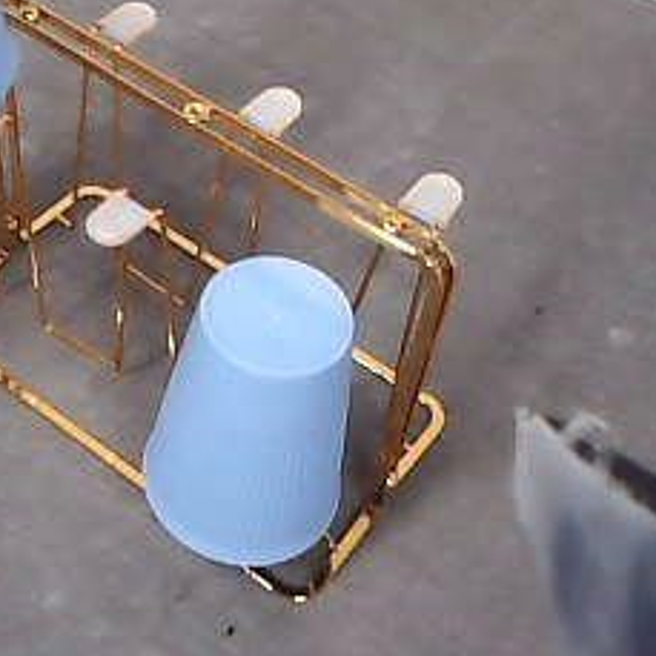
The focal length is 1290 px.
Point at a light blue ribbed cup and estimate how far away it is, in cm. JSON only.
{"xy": [247, 445], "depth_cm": 46.8}
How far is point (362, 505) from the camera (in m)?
0.571
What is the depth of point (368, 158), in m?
0.723
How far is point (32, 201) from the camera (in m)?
0.689
